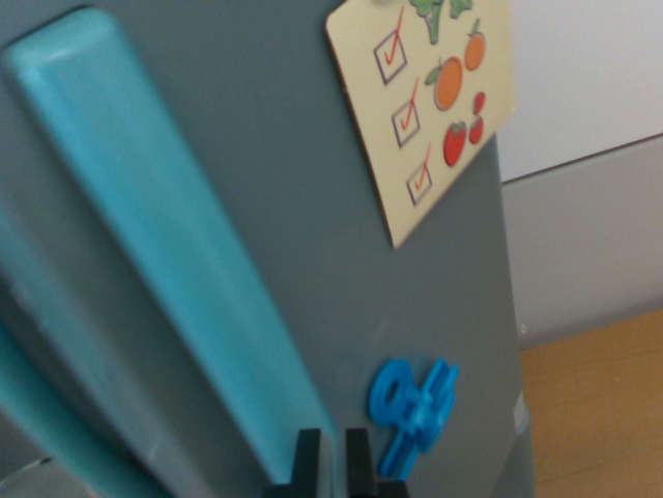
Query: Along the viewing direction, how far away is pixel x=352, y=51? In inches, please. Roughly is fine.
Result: About 6in
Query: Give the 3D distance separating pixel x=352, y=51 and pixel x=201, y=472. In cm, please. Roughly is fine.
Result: About 11cm
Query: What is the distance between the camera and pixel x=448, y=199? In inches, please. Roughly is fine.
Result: About 9in
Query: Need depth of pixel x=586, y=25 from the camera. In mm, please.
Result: About 426mm
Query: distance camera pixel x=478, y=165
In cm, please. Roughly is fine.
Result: About 23cm
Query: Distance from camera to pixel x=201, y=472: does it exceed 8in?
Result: No
